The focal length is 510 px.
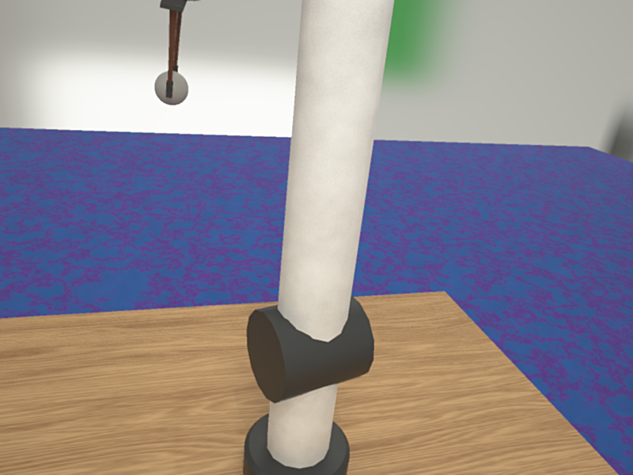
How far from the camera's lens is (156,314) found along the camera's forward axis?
2.178ft

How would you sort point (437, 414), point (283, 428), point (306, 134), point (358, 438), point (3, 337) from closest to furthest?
point (306, 134) < point (283, 428) < point (358, 438) < point (437, 414) < point (3, 337)

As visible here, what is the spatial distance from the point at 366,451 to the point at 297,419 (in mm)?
125

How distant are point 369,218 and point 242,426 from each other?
2456 mm

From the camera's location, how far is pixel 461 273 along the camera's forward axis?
2392 millimetres

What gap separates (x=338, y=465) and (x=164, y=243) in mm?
2081

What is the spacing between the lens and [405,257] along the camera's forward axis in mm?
2489

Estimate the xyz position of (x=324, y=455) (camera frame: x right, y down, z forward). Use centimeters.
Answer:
(0.6, 18.5, 43.3)

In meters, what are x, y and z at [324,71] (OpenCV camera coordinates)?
(0.004, -0.096, 0.295)

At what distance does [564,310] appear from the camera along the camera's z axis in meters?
2.165

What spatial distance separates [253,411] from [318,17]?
1.281 feet

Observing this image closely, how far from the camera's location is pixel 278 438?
41.9cm

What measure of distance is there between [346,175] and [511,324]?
1.902 metres

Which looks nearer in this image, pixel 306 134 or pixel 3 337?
pixel 306 134

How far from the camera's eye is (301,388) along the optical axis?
371 mm

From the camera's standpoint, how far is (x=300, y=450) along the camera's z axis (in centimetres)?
41.5

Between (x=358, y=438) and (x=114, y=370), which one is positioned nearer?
(x=358, y=438)

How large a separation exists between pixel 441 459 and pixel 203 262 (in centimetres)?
185.9

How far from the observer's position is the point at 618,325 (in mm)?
2095

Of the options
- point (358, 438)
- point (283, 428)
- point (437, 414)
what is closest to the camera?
point (283, 428)

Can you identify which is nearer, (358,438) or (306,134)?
(306,134)

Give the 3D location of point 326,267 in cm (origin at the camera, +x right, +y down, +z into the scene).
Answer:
(0.7, 2.0, 34.7)

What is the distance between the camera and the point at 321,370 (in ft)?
1.221
